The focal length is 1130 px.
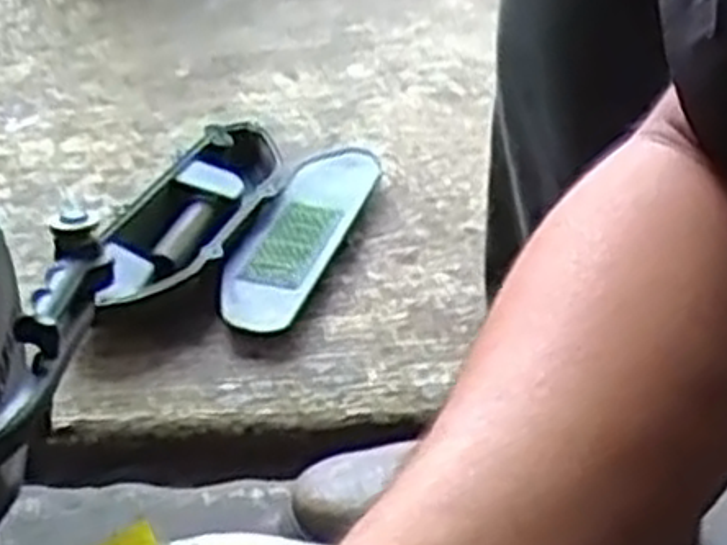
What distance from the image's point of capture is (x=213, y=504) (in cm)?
82.4

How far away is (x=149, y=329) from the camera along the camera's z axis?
1009 mm

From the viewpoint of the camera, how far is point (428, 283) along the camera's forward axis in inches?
44.17

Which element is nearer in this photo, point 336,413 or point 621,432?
point 621,432

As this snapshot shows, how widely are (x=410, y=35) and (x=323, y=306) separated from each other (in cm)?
64.7

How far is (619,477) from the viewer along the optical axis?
0.32 meters

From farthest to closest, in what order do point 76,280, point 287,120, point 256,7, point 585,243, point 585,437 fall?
point 256,7, point 287,120, point 76,280, point 585,243, point 585,437

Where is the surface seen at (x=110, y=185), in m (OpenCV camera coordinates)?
(-0.289, -0.098, 1.297)

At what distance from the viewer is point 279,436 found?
0.96 m

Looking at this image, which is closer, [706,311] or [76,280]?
[706,311]

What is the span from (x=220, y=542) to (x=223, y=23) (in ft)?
3.63

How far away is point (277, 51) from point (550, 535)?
130.9 cm

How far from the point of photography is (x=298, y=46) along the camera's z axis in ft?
5.13

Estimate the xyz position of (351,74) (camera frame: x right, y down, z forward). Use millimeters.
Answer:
(-17, -256, 1502)

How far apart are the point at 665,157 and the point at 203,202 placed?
0.82 metres

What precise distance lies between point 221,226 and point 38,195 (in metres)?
0.30

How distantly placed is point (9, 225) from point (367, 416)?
1.598 feet

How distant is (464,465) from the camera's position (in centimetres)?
31.0

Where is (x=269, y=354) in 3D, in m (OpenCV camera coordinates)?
(-0.086, 0.074, 1.021)

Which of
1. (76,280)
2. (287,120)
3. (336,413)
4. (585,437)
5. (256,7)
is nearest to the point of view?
(585,437)

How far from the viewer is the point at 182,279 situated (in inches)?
40.81

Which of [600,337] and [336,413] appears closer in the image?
[600,337]

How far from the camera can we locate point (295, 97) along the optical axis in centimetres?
145.4
